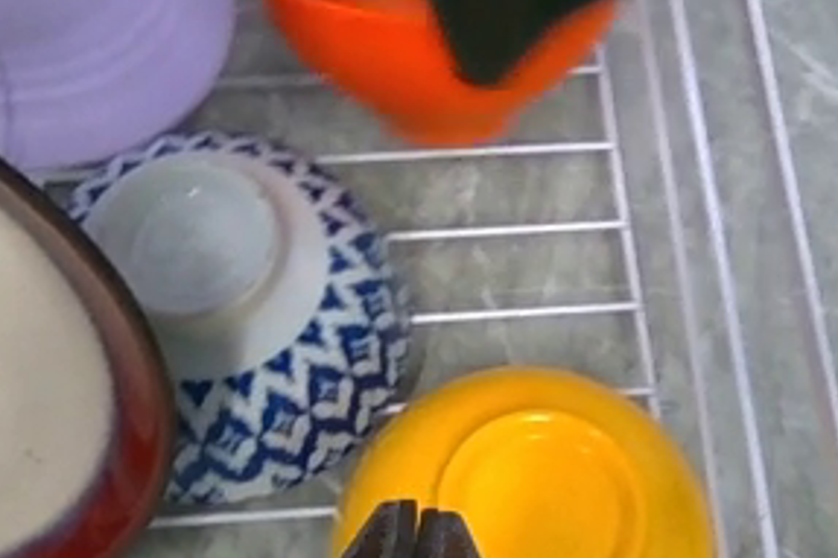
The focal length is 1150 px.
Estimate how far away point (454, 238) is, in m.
0.393
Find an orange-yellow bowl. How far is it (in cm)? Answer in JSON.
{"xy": [579, 498], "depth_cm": 28.5}
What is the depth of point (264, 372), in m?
0.308
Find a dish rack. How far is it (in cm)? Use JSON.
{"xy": [626, 246], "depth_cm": 39.2}
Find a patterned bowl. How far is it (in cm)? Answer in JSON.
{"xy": [249, 255], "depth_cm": 30.4}
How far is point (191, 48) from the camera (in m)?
0.326
